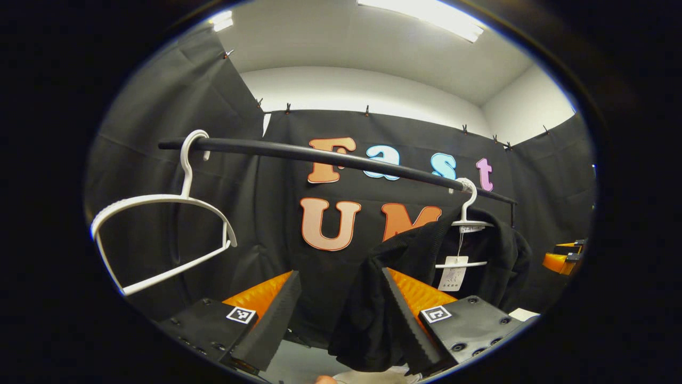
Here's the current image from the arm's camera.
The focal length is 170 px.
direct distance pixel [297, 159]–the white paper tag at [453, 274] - 35.4 centimetres
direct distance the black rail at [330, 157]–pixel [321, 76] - 227.5 centimetres
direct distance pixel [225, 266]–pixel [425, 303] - 83.7 centimetres
